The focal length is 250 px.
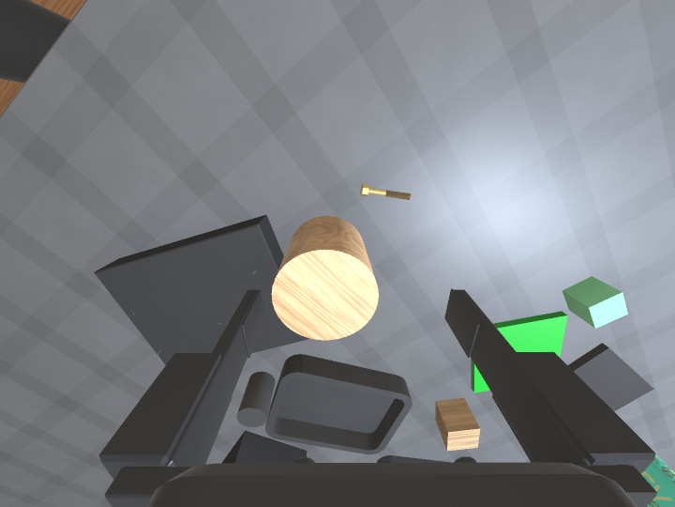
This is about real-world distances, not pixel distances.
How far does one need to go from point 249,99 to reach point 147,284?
0.399 ft

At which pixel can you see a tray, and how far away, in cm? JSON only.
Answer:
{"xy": [337, 406], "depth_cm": 22.6}

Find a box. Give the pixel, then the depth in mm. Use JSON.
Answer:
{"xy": [200, 287], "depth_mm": 154}

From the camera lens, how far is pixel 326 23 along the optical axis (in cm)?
12.1

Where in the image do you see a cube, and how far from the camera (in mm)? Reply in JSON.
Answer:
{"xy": [595, 301], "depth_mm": 167}

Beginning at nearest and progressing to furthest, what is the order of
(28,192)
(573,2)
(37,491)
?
(573,2) < (28,192) < (37,491)

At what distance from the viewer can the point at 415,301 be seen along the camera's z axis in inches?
7.36

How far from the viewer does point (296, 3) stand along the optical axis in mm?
118

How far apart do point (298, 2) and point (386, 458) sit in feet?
1.199

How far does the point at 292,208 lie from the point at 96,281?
14.6 centimetres

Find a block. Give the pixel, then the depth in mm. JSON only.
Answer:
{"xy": [457, 424], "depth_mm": 211}

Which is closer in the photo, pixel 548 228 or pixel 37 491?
pixel 548 228

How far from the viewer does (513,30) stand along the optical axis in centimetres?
12.4

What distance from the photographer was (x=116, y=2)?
0.381 ft

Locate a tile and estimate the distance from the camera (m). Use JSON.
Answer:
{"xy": [609, 376], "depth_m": 0.216}

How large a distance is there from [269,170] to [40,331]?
216mm

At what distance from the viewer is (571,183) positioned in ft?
0.507

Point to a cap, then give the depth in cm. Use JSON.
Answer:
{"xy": [256, 400], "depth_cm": 18.8}

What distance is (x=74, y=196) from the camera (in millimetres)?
151

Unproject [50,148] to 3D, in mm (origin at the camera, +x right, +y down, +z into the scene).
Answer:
(-159, -58, 140)

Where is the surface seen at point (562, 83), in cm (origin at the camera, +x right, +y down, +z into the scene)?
(11.9, -9.0, 13.3)

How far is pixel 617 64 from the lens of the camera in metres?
0.130

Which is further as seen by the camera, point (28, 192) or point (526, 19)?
point (28, 192)
